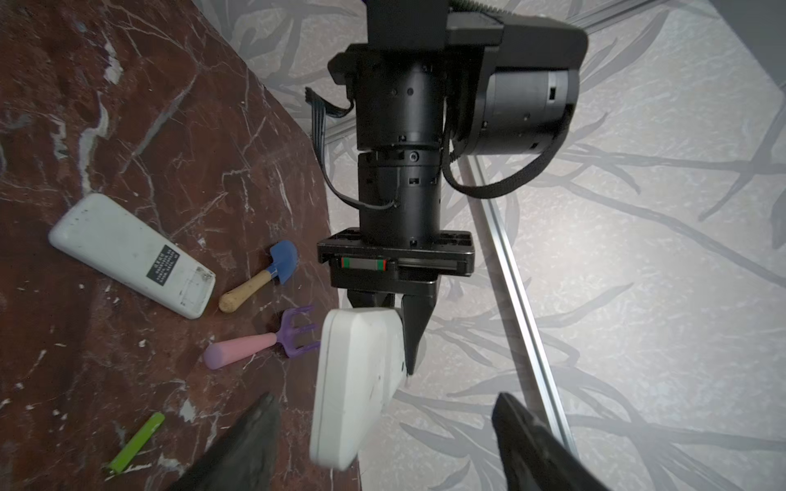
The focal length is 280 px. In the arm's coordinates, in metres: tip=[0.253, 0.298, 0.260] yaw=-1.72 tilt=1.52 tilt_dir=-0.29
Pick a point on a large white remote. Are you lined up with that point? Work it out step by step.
Large white remote: at (99, 234)
Where the gripper would land if it went straight down: (335, 416)
Offset right in the picture ≈ -0.060 m
Offset up in the picture ≈ 0.147 m
Picture right, in the arm's axes = (cos(yaw), sin(yaw)) = (cos(-1.72), sin(-1.72)) = (-0.149, -0.989)
Picture up, in the arm's axes = (-sin(yaw), cos(yaw)) = (0.989, -0.149)
Move = offset right · picture right + offset up · picture up = -0.060 · (-0.149, -0.989) + 0.147 · (0.989, -0.149) = (0.154, 0.037) m
New position = tip + move = (0.253, 0.298) + (0.154, 0.037) = (0.407, 0.335) m
Length of the move = √(0.154² + 0.037²) = 0.158 m
Lined up (within 0.02 m)? 0.158 ≥ 0.02, so no
